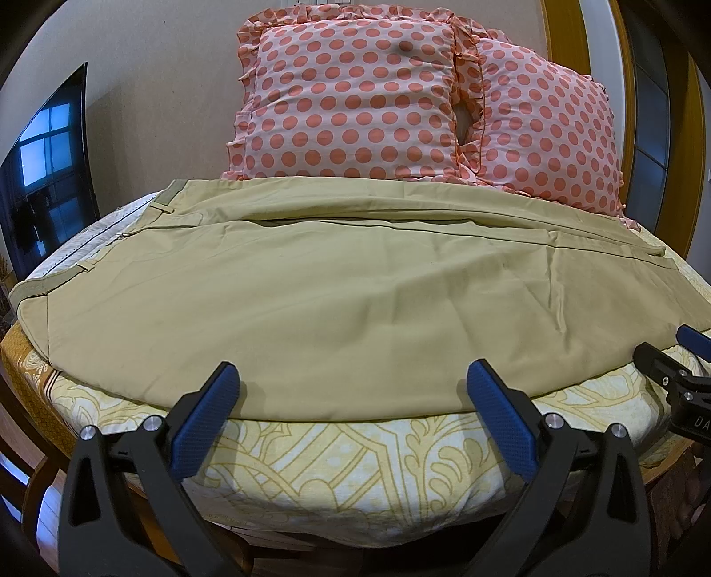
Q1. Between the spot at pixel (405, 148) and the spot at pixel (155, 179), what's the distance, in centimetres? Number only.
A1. 71.1

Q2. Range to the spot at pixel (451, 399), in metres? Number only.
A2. 0.105

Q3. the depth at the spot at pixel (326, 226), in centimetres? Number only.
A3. 25.9

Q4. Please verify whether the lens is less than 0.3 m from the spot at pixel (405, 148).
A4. no

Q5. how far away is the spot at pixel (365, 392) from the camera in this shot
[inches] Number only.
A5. 4.3

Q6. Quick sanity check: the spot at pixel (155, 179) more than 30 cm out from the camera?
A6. yes

